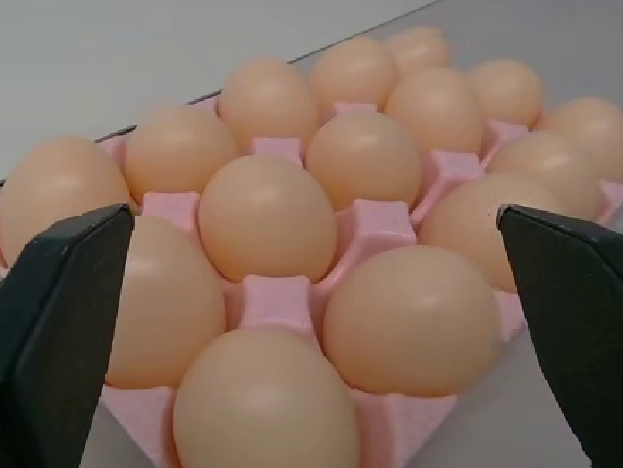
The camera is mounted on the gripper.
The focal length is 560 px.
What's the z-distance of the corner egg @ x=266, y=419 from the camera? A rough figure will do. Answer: 11 cm
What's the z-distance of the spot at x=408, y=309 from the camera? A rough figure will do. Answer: 14 cm
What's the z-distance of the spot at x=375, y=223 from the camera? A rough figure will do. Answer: 17 cm
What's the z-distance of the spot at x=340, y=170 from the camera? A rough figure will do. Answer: 18 cm
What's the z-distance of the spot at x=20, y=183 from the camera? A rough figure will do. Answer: 15 cm
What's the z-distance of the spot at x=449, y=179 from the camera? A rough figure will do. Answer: 20 cm
